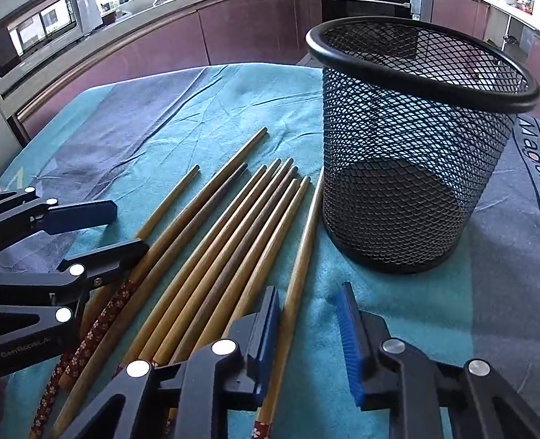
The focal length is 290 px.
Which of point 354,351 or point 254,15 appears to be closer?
point 354,351

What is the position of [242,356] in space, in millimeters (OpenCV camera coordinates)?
(-9, 41, 78)

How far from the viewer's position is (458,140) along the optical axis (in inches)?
2.63

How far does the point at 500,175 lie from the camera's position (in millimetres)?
149

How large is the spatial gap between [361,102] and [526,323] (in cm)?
13.1

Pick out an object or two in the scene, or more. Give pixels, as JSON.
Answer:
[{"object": "mesh cup", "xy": [407, 163]}, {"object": "microwave", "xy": [36, 29]}]

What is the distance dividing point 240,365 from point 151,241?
10.9 centimetres

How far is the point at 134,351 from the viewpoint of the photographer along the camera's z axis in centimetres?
11.5

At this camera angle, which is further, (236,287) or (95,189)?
(95,189)

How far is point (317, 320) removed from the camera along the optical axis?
11.7 cm

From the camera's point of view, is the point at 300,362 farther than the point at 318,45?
Yes

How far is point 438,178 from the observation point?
0.079 meters

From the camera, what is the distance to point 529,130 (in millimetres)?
168

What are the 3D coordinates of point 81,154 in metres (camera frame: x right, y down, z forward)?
(-0.202, -0.068, 0.247)

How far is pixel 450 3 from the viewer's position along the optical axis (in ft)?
3.967

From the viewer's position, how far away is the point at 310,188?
16.7 centimetres

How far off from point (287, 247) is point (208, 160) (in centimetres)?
9.4

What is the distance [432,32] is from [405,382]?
142mm
